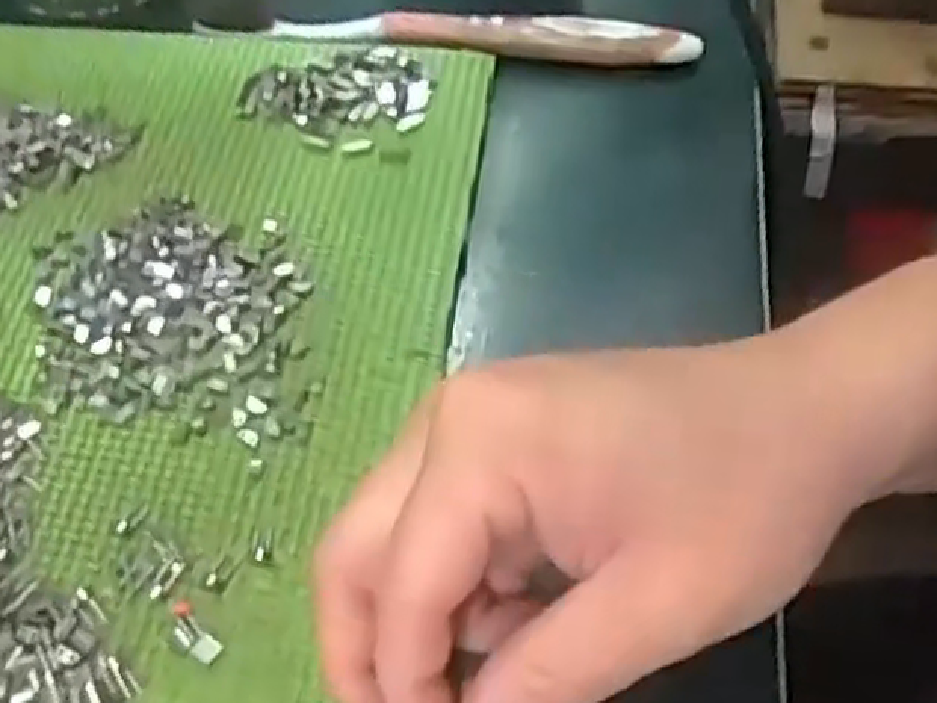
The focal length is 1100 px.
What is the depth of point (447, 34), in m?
0.394
